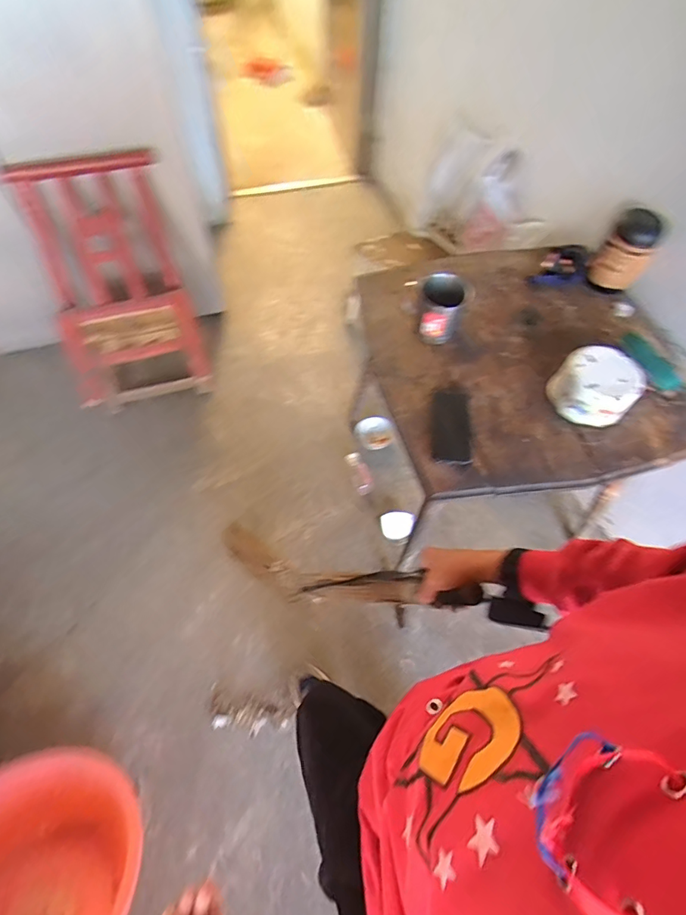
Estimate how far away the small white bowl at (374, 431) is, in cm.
160.9
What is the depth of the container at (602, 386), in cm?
87.5
